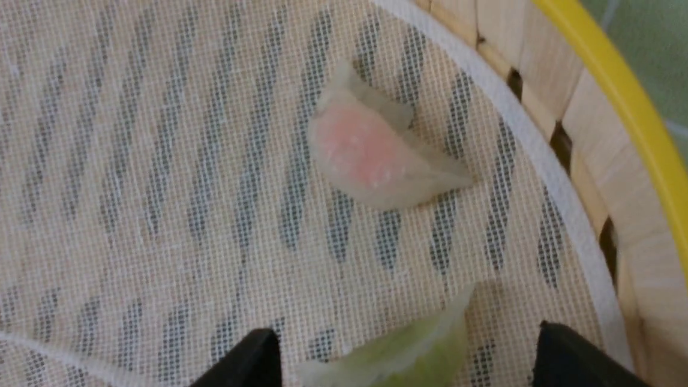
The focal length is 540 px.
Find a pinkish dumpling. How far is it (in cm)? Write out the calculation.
Pixel: (375, 160)
Endpoints: (316, 106), (438, 194)
Apparent size = sqrt((438 - 316)**2 + (194 - 106)**2) = 150 px
Physical size ~ 4.0 cm
Distance = focal length * physical size / apparent size = 540 * 4.0 / 150 = 14.4 cm
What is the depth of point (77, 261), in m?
0.151
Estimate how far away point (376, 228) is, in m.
0.137
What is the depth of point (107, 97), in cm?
15.4
